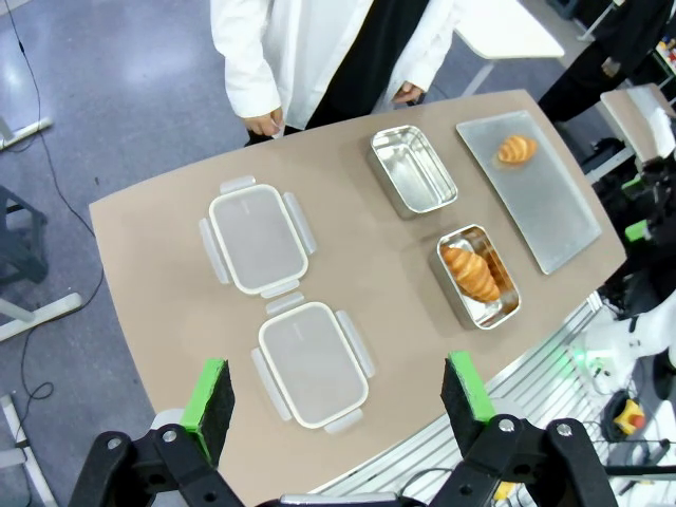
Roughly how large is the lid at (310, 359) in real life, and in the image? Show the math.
True span: about 19.1 cm
Endpoints: (287, 312), (339, 417)
Apparent span = sqrt((339 - 287)^2 + (417 - 312)^2) = 117 px
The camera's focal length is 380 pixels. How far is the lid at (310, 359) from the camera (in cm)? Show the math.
Depth = focal length * true span / apparent span = 380 * 19.1 / 117 = 62.0 cm
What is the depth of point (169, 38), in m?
1.817
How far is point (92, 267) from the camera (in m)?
1.349
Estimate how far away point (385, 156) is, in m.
0.762
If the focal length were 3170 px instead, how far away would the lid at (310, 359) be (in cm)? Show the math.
Depth = focal length * true span / apparent span = 3170 * 19.1 / 117 = 517.5 cm
